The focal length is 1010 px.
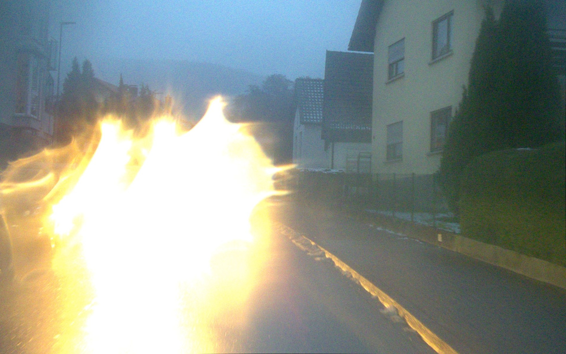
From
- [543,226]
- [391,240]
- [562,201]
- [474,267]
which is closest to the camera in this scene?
[562,201]

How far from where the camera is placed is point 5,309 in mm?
10346

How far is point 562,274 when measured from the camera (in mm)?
12505

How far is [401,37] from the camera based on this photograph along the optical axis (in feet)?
116

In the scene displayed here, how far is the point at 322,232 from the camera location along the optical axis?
21494 mm

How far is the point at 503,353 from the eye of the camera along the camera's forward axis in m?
7.93

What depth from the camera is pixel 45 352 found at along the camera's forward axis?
8.11 meters

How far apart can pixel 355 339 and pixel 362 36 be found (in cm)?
2964

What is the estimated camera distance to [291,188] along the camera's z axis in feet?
161

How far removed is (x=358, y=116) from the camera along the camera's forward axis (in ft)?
195

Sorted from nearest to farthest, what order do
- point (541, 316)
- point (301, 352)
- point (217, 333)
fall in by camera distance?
point (301, 352), point (217, 333), point (541, 316)

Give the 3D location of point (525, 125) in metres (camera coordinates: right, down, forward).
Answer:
(5.17, -1.01, 21.33)

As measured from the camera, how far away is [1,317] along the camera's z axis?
32.3 feet

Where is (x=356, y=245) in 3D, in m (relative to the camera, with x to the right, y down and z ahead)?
(1.36, 1.31, 18.35)

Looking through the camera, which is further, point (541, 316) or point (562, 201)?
point (562, 201)

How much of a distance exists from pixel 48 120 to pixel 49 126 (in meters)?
0.38

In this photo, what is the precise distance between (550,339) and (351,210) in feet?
69.8

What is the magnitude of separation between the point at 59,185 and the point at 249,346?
345 inches

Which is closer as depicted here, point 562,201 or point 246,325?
point 246,325

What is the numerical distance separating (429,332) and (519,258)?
216 inches

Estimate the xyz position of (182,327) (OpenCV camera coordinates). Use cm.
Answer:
(-92, 142, 941)

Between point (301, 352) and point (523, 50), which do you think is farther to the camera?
point (523, 50)

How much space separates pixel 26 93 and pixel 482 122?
22049 mm
